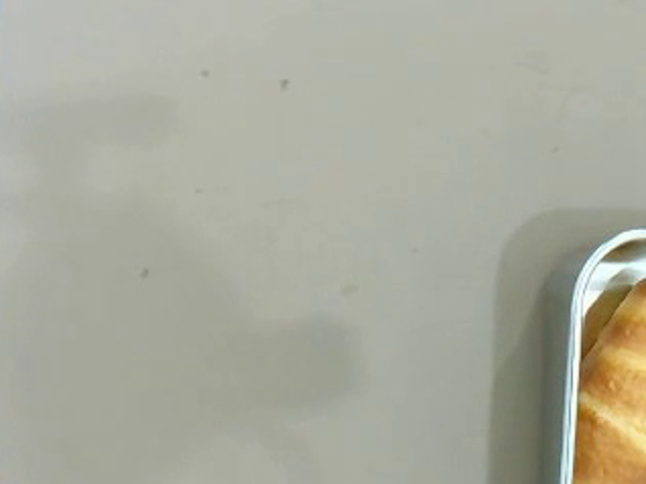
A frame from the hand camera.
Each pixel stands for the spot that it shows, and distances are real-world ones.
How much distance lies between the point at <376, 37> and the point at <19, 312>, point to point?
18.8 cm

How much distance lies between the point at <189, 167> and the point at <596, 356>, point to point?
18.0 cm

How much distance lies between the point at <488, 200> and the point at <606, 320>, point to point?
7.3 cm

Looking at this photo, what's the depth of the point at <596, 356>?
27.6 cm

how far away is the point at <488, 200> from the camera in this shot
30.2 cm

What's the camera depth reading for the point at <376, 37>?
29.8 cm

